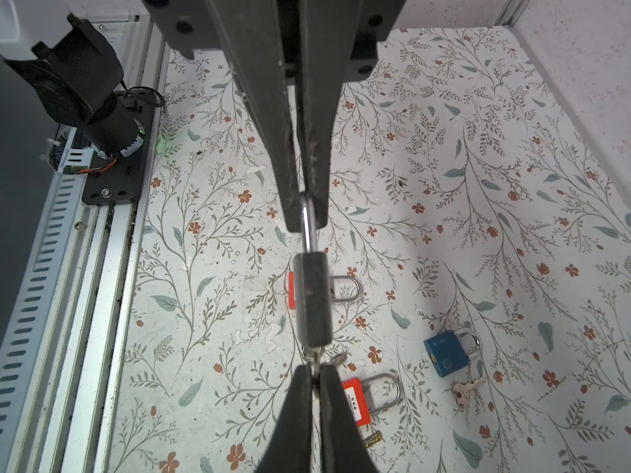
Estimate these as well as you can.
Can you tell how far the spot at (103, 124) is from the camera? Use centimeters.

Roughly 33.6 cm from the viewpoint.

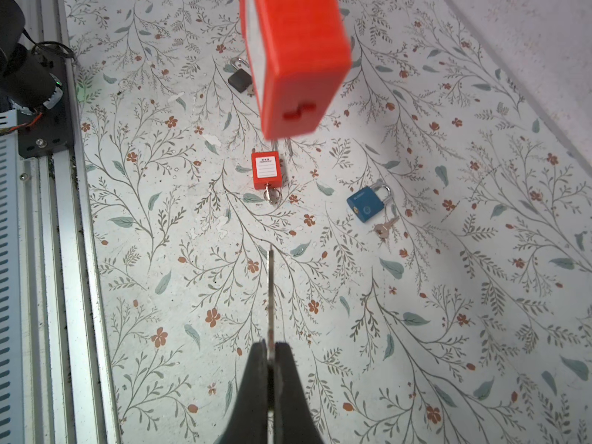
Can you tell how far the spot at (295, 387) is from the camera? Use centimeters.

Roughly 7.3 cm from the viewpoint.

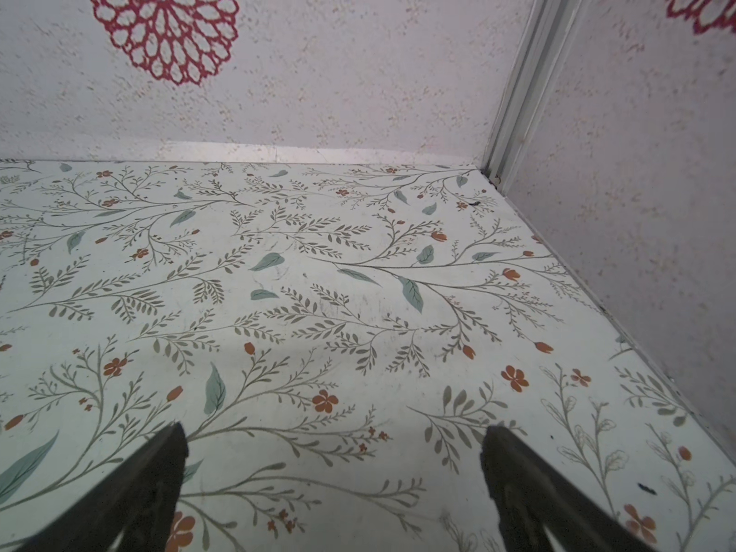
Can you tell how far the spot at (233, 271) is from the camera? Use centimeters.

Roughly 26.2 cm from the viewpoint.

